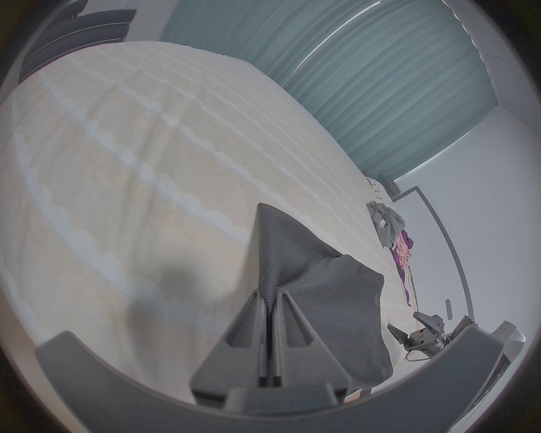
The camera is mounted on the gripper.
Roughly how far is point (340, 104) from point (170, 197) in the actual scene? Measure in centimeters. roughly 161.1 cm
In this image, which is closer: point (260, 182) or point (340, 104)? point (260, 182)
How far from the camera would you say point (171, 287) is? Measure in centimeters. roughly 8.0 cm
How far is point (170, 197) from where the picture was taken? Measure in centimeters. roughly 10.5 cm
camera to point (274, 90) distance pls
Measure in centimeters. roughly 64.6 cm
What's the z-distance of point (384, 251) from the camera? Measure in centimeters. roughly 51.5 cm
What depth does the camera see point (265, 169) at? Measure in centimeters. roughly 20.6 cm
